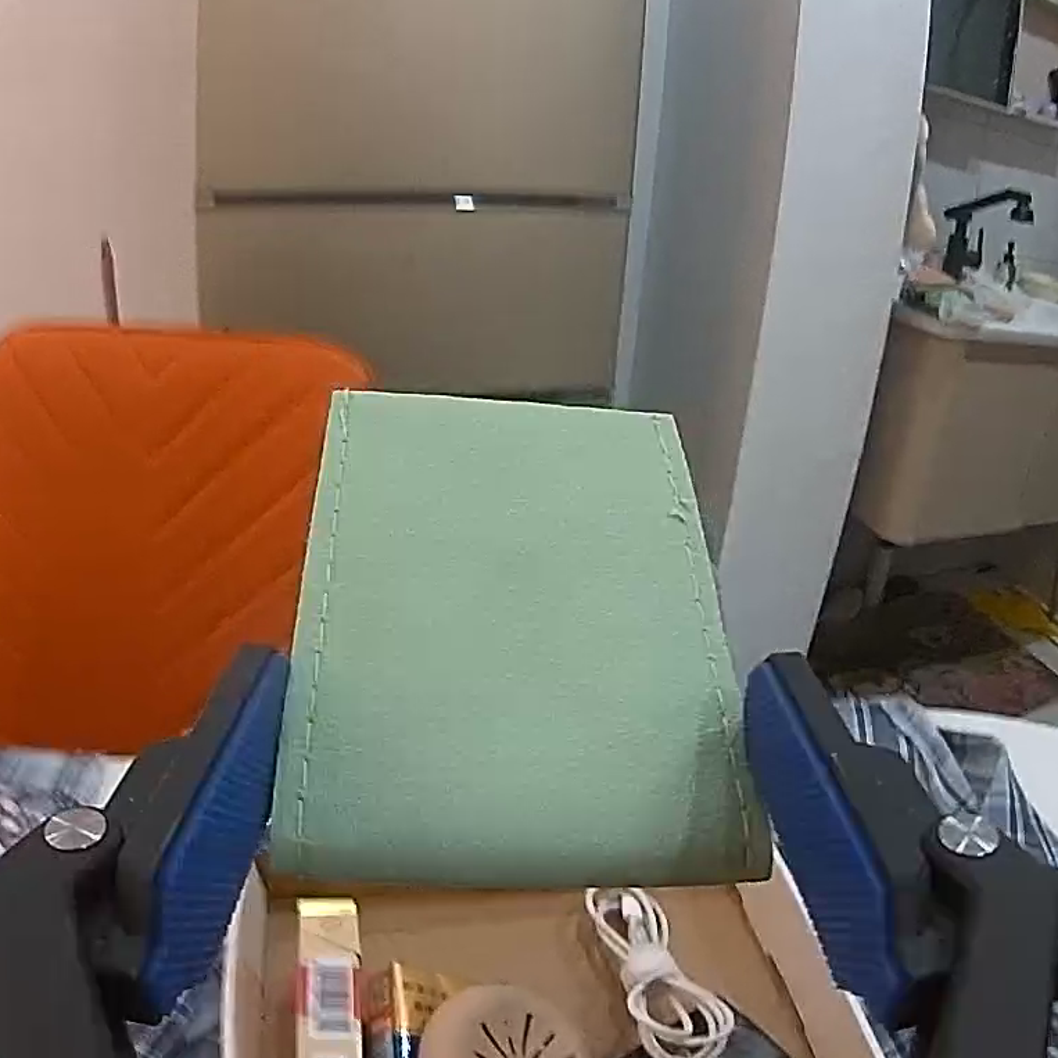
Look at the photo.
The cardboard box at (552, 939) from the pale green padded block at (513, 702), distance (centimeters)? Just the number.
29.6
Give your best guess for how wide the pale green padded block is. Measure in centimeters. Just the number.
6.4
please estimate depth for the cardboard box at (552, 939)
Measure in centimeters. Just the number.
34.0
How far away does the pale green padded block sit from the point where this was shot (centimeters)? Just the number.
11.3
